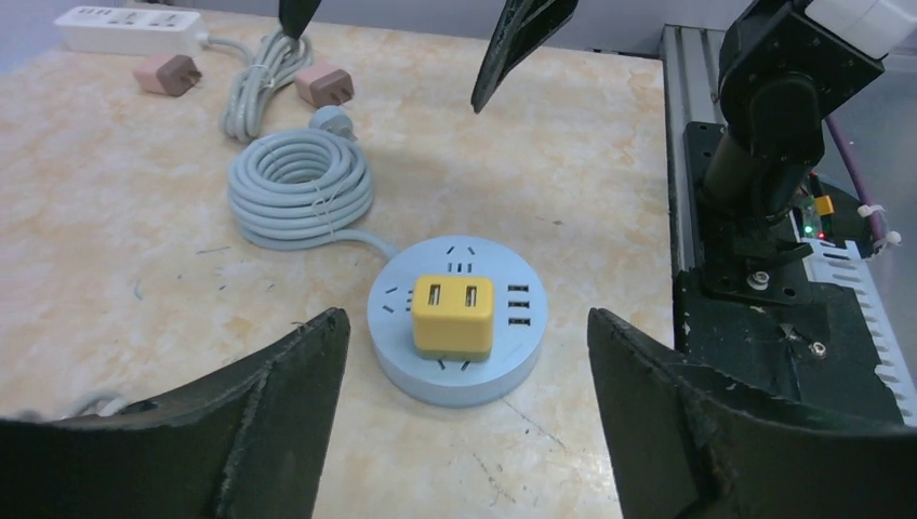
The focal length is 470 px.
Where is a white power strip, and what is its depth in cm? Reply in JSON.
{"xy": [103, 29], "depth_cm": 52.2}
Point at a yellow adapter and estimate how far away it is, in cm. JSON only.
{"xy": [453, 297], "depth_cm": 22.8}
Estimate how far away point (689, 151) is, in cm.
40.3
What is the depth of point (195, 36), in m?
0.527
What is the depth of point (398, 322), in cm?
27.3
